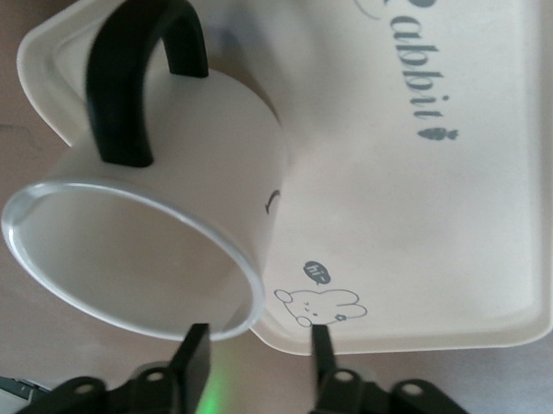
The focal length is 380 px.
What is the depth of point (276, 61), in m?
0.16
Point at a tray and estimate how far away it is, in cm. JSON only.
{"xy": [413, 92], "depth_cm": 16.0}
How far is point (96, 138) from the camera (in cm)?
10.4
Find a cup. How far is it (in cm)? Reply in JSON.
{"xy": [147, 227], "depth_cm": 18.2}
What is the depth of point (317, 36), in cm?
15.0
